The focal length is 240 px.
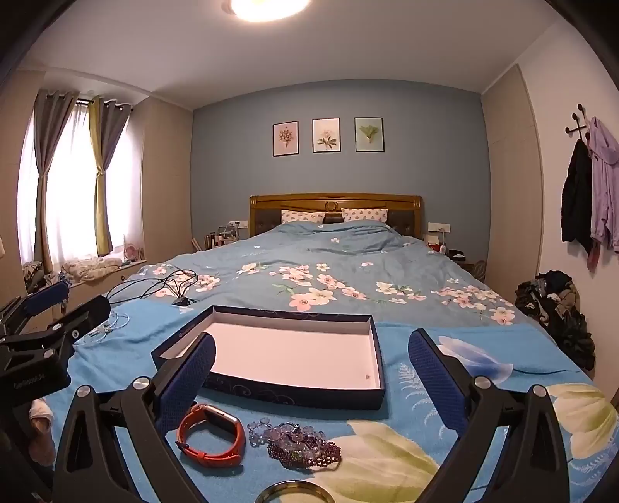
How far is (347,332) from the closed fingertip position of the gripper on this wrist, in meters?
0.279

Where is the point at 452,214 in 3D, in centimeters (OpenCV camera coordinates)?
(148.7, -55.5, 212.7)

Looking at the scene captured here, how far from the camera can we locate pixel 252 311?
1.381 feet

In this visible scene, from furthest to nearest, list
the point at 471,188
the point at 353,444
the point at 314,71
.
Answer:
1. the point at 471,188
2. the point at 314,71
3. the point at 353,444

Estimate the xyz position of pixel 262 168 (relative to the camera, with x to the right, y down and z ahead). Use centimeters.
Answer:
(-53.5, -110.7, 246.1)

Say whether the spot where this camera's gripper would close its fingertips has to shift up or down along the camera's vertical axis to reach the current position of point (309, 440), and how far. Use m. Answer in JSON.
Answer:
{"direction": "down", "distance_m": 0.127}

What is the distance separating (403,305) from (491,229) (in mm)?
2197

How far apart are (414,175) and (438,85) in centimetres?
121.4

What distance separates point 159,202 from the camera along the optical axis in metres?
2.245

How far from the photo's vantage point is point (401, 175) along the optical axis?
216.4cm

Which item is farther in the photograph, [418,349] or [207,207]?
[207,207]

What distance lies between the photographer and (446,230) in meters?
2.181

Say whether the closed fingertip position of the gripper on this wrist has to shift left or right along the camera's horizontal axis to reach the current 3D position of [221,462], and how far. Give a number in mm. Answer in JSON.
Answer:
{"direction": "left", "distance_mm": 77}

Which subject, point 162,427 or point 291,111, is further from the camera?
point 291,111

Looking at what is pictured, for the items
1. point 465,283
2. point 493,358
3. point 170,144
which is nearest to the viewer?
point 493,358

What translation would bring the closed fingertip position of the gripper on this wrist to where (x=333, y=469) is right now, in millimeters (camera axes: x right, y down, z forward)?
(18, 138, 21)

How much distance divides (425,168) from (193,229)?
2.879m

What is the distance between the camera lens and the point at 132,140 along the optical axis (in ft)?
6.044

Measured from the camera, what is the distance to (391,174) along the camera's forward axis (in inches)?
85.88

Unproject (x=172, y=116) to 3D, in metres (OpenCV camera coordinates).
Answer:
(-1.695, -1.859, 2.113)

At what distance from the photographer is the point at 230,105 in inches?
92.02

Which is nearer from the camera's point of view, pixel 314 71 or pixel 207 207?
pixel 314 71

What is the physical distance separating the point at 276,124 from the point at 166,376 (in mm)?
2794

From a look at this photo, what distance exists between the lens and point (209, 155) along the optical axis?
2555 mm

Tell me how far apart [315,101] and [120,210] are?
2.506 meters

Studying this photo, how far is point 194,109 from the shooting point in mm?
2419

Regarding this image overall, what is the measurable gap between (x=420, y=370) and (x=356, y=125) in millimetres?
2586
